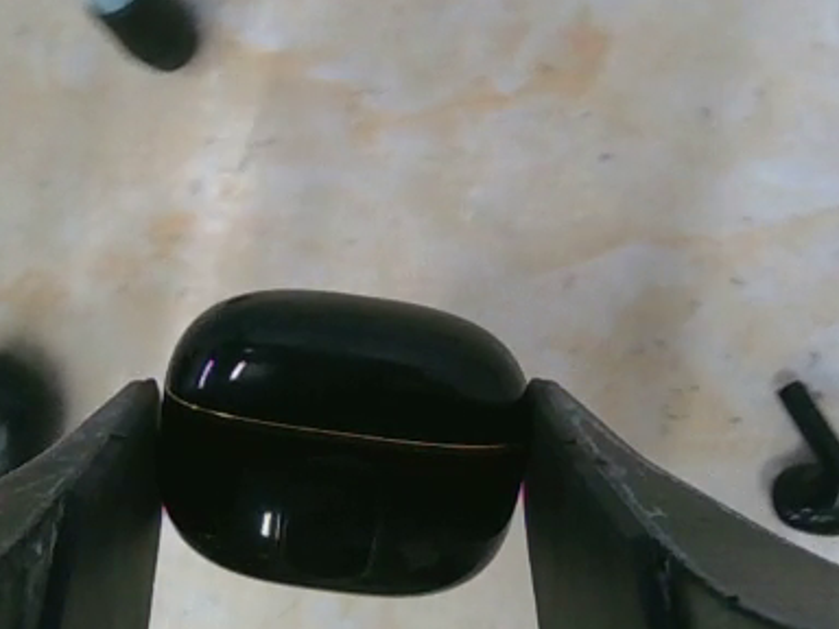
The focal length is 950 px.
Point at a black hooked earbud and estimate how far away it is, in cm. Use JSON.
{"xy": [816, 494], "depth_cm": 19.2}
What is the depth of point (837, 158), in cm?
19.7
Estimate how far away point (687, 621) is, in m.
0.072
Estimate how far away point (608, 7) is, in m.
0.211
